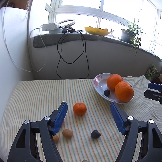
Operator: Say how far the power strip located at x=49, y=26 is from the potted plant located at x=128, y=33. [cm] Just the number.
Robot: 59.8
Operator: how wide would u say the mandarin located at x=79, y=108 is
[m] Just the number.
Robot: 0.039
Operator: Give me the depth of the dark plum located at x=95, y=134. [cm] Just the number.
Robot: 15.7
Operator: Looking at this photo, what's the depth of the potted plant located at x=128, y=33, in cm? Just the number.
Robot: 48.6
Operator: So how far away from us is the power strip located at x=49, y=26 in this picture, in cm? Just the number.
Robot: 34.0
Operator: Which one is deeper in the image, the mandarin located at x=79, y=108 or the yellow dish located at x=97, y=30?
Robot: yellow dish
